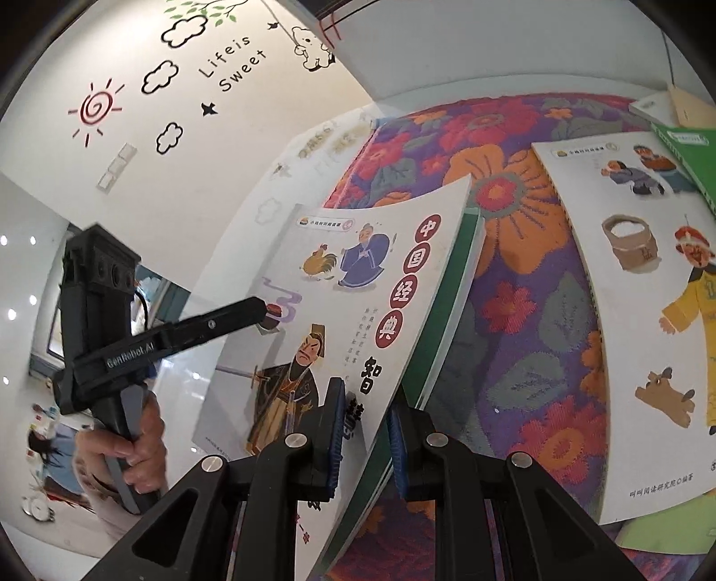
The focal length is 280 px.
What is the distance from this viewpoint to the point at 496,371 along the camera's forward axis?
0.118 metres

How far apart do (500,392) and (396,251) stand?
0.096 metres

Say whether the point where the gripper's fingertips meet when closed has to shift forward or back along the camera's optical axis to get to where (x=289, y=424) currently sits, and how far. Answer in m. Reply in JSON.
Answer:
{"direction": "forward", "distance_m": 0.025}

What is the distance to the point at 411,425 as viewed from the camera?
0.087 metres

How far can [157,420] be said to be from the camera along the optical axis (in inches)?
6.63

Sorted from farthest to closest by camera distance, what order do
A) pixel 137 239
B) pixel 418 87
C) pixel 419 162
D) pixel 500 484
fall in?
pixel 137 239 → pixel 418 87 → pixel 419 162 → pixel 500 484

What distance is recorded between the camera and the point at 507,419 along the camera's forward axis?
0.106m

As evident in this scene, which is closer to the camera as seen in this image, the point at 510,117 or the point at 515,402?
the point at 515,402

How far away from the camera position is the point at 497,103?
0.194 meters

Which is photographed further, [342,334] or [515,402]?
[342,334]

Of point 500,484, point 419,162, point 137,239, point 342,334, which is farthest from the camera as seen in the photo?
point 137,239

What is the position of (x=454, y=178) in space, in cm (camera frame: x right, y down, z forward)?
(7.0, -10.4, 18.0)

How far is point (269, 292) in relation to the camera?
21.7 centimetres

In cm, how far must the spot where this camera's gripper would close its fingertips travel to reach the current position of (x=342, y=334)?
3.7

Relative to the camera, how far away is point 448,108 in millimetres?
236

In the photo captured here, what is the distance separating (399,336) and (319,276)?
89 mm

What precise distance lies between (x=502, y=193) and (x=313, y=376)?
0.166 meters

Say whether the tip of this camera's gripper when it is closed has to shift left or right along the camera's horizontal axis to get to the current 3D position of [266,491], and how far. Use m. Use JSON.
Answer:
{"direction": "left", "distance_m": 0.024}

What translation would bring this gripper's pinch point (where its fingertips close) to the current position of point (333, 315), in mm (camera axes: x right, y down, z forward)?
(-17, -38, 34)

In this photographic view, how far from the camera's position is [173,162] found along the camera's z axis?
954 millimetres

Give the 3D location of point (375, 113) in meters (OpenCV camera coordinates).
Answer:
(0.024, -0.323, 0.352)

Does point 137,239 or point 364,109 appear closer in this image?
point 364,109

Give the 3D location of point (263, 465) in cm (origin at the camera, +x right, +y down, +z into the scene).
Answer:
(-2.7, 4.1, 6.5)

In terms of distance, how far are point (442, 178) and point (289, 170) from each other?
356mm

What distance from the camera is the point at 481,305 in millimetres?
136

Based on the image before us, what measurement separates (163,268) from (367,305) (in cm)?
138.3

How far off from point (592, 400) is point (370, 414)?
0.101 metres
